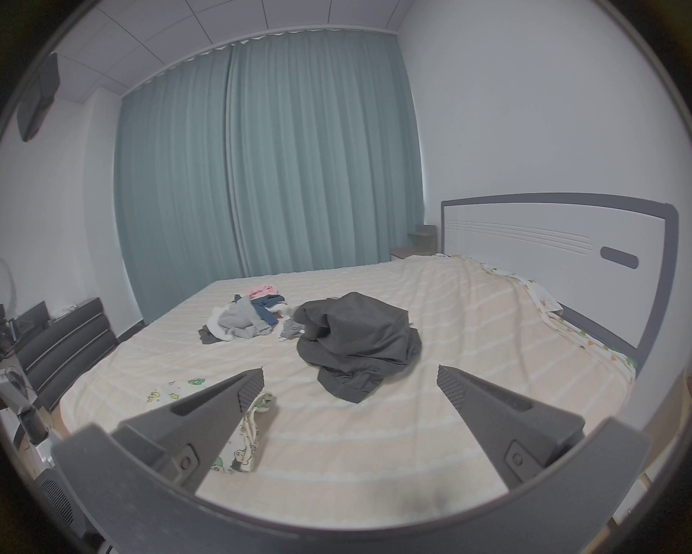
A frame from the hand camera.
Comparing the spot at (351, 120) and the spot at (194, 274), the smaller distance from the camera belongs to the spot at (351, 120).
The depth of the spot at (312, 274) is 4.4 feet.
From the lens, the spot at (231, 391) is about 0.2 feet away.
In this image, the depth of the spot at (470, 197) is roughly 3.3 feet.
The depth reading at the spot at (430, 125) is 4.0 feet.
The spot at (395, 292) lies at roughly 2.8 feet from the camera.
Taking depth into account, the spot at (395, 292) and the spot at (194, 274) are 6.1 feet apart.
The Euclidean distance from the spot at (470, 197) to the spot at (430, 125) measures 2.6 feet.
